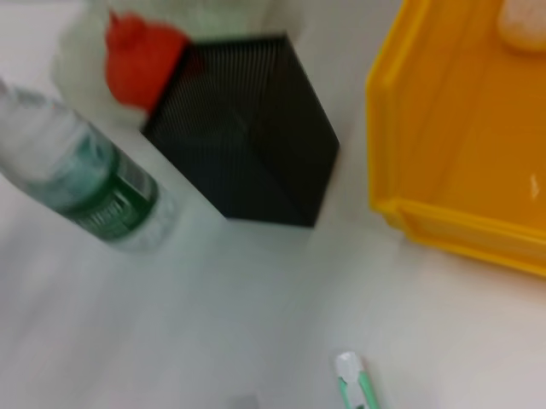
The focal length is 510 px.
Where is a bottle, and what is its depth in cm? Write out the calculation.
Position in the image: (86, 188)
Edges: (49, 207), (99, 132)
Span in pixels = √((99 - 49)² + (207 - 132)²) = 90 px
Actual span ≈ 5.6 cm
Distance from the camera = focal length · actual span / span in pixels = 510 · 5.6 / 90 = 31.7 cm
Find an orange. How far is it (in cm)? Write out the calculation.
Position in the image: (141, 55)
Edges: (123, 104), (150, 22)
Span in pixels = √((150 - 123)² + (104 - 22)²) = 86 px
Actual span ≈ 7.2 cm
Distance from the camera = focal length · actual span / span in pixels = 510 · 7.2 / 86 = 42.7 cm
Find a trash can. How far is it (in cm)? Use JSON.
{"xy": [452, 137], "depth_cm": 32.7}
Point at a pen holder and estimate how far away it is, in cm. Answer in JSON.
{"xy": [248, 128], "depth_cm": 27.1}
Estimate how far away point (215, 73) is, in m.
0.308
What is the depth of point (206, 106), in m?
0.297
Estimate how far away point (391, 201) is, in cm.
26.5
